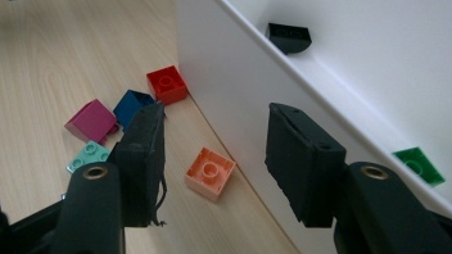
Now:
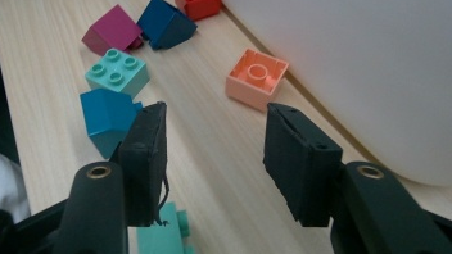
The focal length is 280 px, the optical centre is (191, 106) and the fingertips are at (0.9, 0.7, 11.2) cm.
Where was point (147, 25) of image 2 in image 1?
[120, 113]
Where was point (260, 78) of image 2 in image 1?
[211, 176]
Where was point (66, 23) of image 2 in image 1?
[50, 103]
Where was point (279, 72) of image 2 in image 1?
[227, 171]
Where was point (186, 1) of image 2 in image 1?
[156, 93]
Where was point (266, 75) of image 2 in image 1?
[217, 173]
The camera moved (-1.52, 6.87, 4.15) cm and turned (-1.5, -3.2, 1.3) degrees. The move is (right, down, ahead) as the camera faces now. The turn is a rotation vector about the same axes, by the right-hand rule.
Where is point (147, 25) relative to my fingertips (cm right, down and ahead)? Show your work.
Match in image 1: (120, 113)
Lens distortion: small
With the camera's turn undone = (120, 113) rotated by (1.5, 3.2, -1.3) degrees = (137, 107)
Parallax in y = 107 - 25 = 82 px
Pixels from centre = 107 - 106 = 1 px
Depth = (focal length * move down - pixels from centre * move ahead) / parallax = (280 * 6.87 - 1 * 4.15) / 82 = (1923.6 - 4.15) / 82 = 1919.45 / 82 = 23.4 cm
Right of the camera = (x - centre x) * depth / focal length = (147 - 191) * 23.4 / 280 = -3.7 cm
Down from the camera = (y - centre y) * depth / focal length = (25 - 106) * 23.4 / 280 = -6.8 cm
Offset = (right, down, depth) - fingertips = (-3.7, -6.8, 23.4) - (0.9, 0.7, 11.2) = (-4.6, -7.5, 12.2) cm
Between the fingers? no
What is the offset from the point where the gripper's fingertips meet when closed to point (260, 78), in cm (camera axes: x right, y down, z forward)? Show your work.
Match in image 1: (211, 176)
Lens distortion: small
With the camera's turn undone = (211, 176) rotated by (1.5, 3.2, -1.3) degrees = (228, 168)
Parallax in y = 168 - 78 = 90 px
Pixels from centre = 168 - 106 = 62 px
Depth = (focal length * move down - pixels from centre * move ahead) / parallax = (280 * 6.87 - 62 * 4.15) / 90 = (1923.6 - 257.3) / 90 = 1666.3 / 90 = 18.5 cm
Right of the camera = (x - centre x) * depth / focal length = (260 - 191) * 18.5 / 280 = 4.6 cm
Down from the camera = (y - centre y) * depth / focal length = (78 - 106) * 18.5 / 280 = -1.9 cm
Offset = (right, down, depth) - fingertips = (4.6, -1.9, 18.5) - (0.9, 0.7, 11.2) = (3.7, -2.6, 7.3) cm
Between the fingers? no
